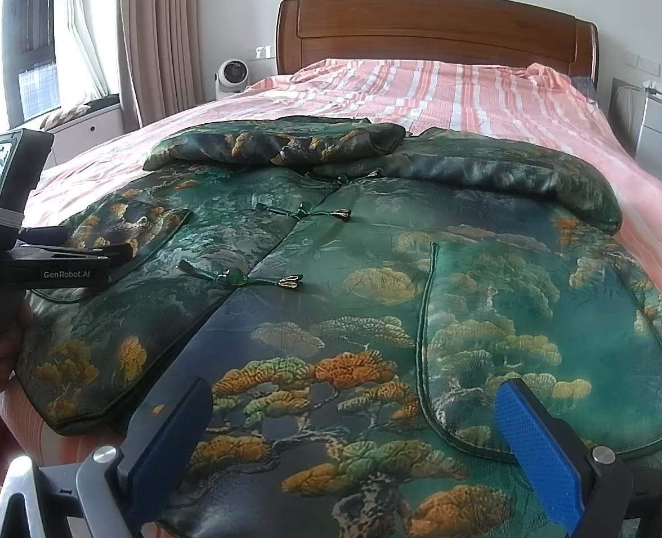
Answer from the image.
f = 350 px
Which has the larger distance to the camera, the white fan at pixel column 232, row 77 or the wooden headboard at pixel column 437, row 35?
the white fan
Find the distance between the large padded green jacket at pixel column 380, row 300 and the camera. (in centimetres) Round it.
around 16cm
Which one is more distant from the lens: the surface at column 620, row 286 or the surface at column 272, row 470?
the surface at column 620, row 286
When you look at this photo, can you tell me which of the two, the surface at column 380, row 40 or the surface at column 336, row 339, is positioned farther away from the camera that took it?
the surface at column 380, row 40
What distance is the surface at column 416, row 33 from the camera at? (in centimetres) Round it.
around 136cm
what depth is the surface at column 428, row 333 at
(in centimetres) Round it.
around 14cm
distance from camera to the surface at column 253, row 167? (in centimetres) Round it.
around 36cm
